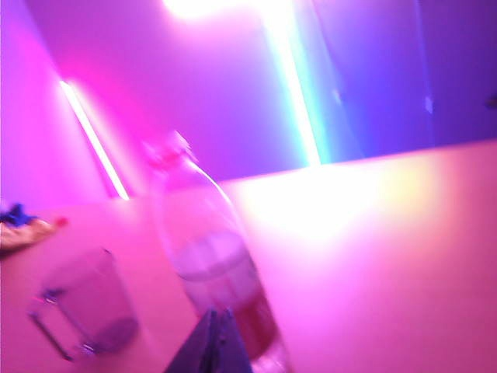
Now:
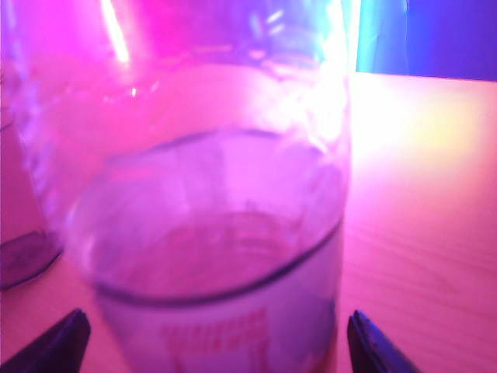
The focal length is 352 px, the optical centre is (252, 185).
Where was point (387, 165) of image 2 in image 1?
[317, 228]
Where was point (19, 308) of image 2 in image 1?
[124, 355]
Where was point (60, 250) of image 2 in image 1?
[136, 322]
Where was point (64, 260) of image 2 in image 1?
[140, 327]
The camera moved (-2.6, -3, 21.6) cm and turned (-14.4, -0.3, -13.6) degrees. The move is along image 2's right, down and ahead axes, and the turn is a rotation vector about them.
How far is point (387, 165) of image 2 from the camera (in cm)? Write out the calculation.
In image 1: (317, 228)
Lens distortion: small
Without the rotation = (317, 228) rotated by (14.4, 0.3, 13.6) degrees = (317, 154)
Disparity in x = 317 - 387 = -70 px
Pixels from centre = 317 - 252 = 65 px
Depth = (focal length × move right - pixels from centre × move ahead) / disparity = (352 × (-2.6) - 65 × 21.6) / (-70) = (-915.2 - 1404) / (-70) = -2319.2 / (-70) = 33.1 cm
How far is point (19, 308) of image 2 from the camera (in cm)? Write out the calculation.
In image 1: (124, 355)
Lens distortion: small
Without the rotation = (124, 355) rotated by (14.4, 0.3, 13.6) degrees = (111, 225)
Disparity in x = 111 - 19 = 92 px
Pixels from centre = 111 - 252 = -141 px
Depth = (focal length × move right - pixels from centre × move ahead) / disparity = (352 × (-2.6) - (-141) × 21.6) / 92 = (-915.2 - (-3045.6)) / 92 = 2130.4 / 92 = 23.2 cm
